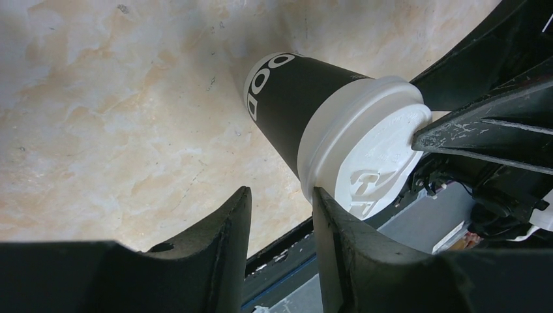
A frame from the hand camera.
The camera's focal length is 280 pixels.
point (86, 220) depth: 8 inches
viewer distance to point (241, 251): 4 inches
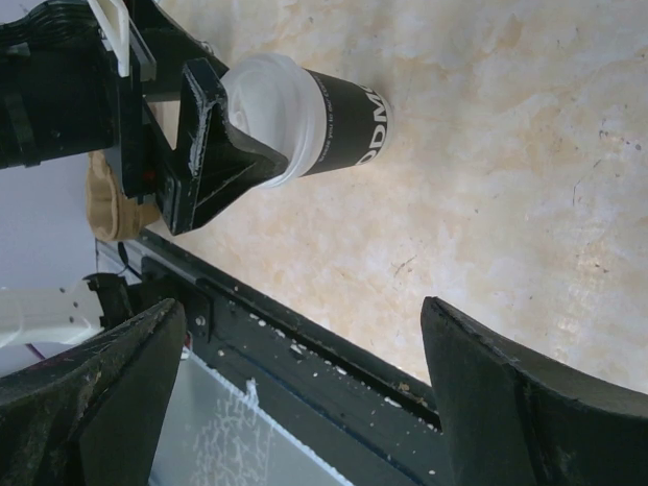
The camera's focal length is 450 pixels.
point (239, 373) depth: 23 inches
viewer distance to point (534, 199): 12 inches
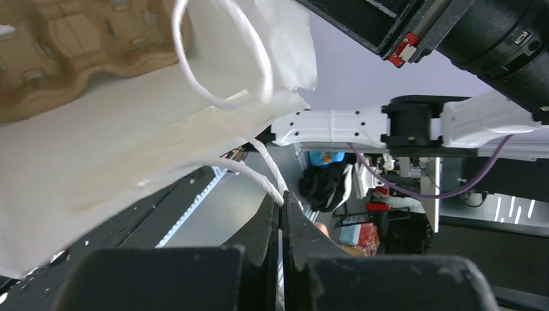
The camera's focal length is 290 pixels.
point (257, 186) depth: 29 inches
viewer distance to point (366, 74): 29 inches
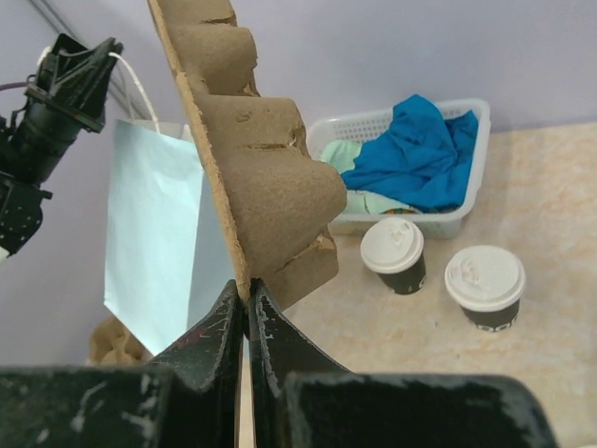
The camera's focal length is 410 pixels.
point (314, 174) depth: 6 inches
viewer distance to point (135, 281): 20 inches
